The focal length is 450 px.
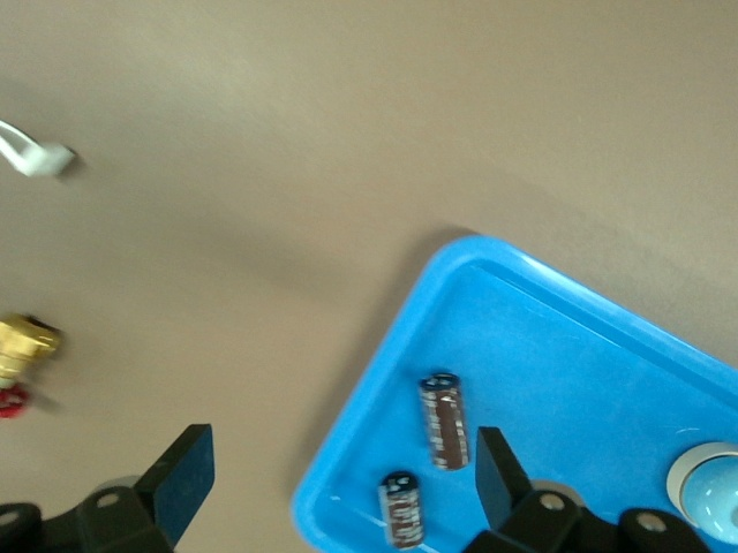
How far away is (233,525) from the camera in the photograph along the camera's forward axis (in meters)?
0.37

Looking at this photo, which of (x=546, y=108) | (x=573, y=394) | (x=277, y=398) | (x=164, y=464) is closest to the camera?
(x=164, y=464)

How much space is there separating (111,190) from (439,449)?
29.9 centimetres

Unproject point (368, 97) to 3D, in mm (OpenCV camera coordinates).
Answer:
(-3, -122, 296)

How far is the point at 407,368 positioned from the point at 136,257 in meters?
0.22

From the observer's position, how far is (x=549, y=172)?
29.4 cm

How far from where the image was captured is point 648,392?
1.027 ft

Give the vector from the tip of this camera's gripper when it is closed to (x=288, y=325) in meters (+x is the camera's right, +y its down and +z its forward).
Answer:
(-0.052, -0.030, 0.168)

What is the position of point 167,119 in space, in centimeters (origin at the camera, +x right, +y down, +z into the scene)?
(-14.4, -11.4, 31.1)

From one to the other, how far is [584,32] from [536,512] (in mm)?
288

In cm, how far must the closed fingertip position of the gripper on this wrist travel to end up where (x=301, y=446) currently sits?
20.4

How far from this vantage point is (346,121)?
0.985 feet

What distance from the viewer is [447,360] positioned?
0.32 metres

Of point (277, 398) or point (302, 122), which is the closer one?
point (302, 122)

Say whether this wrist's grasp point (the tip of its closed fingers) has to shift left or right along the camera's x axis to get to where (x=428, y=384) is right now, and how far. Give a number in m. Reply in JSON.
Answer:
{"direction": "right", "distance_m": 0.049}

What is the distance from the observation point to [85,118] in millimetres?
317

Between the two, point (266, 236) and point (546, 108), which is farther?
point (266, 236)

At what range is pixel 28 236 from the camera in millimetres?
339

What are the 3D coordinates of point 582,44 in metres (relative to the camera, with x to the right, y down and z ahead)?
(0.132, -0.149, 0.278)

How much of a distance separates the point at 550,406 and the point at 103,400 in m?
0.35

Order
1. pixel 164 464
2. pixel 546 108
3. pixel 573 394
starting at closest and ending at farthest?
pixel 164 464
pixel 546 108
pixel 573 394

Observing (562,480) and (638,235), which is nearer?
(638,235)

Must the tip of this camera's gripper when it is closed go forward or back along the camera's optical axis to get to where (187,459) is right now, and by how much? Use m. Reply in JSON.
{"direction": "back", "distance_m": 0.035}

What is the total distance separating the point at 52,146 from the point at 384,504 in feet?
1.13

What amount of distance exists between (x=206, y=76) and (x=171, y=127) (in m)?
0.04

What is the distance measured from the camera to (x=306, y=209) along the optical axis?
0.31 meters

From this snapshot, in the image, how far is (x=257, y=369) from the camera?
341mm
